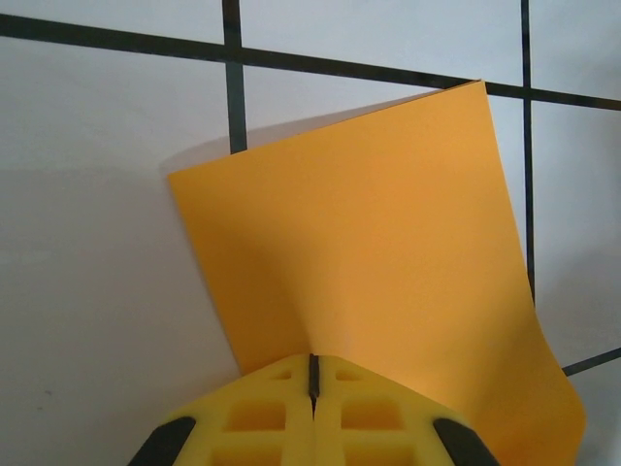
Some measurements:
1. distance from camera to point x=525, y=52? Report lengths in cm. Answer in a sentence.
I'd say 13 cm.
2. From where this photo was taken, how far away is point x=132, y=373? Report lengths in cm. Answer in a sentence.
I'd say 8 cm.
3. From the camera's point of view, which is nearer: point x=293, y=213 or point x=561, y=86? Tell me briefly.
Point x=293, y=213, by the look of it.
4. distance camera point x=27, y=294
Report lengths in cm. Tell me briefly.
Close to 7 cm.
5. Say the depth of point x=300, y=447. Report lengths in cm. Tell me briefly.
Estimated at 6 cm.
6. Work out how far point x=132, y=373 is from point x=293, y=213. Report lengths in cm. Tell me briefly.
5 cm
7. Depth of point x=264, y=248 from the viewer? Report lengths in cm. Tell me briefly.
Looks like 9 cm.
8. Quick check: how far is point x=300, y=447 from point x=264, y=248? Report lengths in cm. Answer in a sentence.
I get 4 cm.
